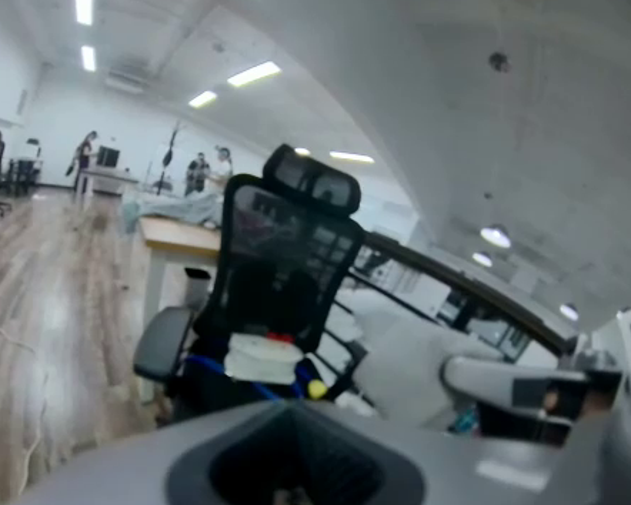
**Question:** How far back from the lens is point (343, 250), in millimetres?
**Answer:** 804 mm, roughly.

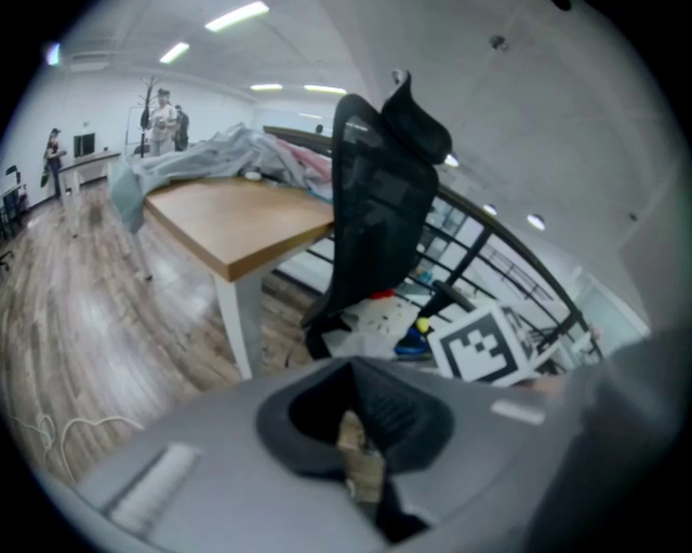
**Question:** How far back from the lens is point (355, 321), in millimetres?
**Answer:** 504 mm, roughly.

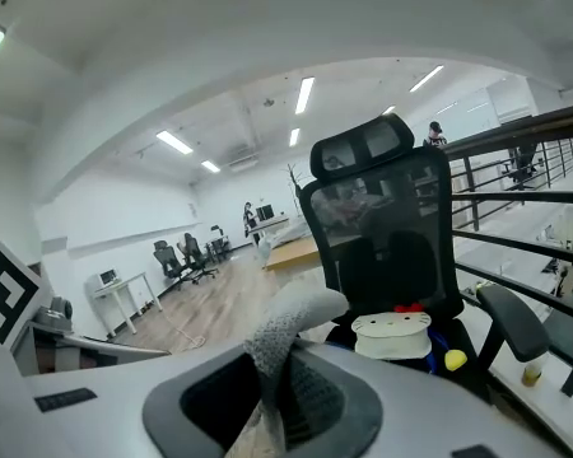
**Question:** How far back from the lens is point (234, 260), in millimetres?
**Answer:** 5056 mm, roughly.

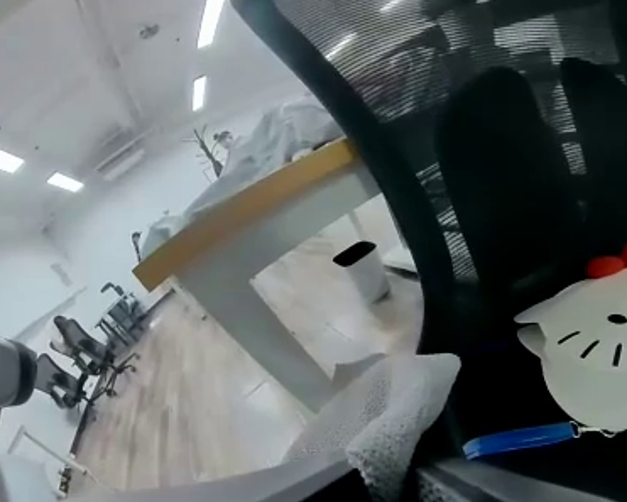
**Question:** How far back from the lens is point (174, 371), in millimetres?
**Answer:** 2060 mm, roughly.

